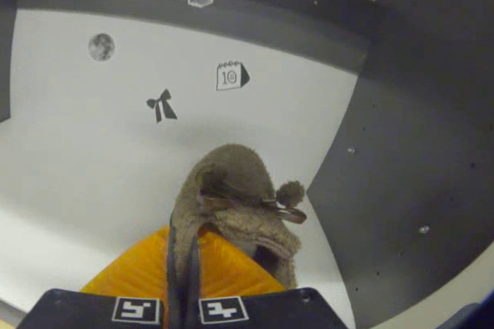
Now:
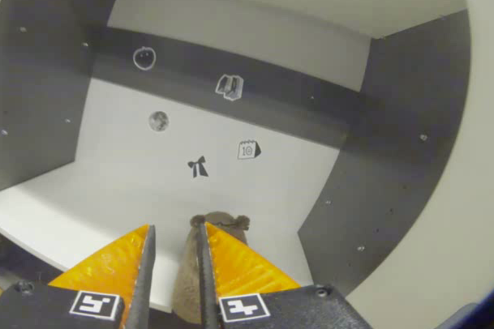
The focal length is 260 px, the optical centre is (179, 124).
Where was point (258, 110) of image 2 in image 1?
[240, 18]
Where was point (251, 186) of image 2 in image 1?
[238, 129]
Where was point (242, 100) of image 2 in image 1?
[215, 6]
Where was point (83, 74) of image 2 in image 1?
[5, 7]
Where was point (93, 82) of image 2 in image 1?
[19, 14]
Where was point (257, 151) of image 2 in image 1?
[244, 78]
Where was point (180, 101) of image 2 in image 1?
[129, 17]
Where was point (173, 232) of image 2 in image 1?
[133, 205]
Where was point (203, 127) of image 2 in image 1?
[162, 49]
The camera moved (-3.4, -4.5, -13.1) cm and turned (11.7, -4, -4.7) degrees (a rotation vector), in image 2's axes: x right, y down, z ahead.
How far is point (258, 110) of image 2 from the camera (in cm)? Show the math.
Same point in image 1: (240, 18)
Lens distortion: too large to triangulate
Depth ≈ 41.7 cm
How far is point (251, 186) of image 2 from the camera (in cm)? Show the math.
Same point in image 1: (238, 129)
Lens distortion: too large to triangulate
Depth ≈ 43.9 cm
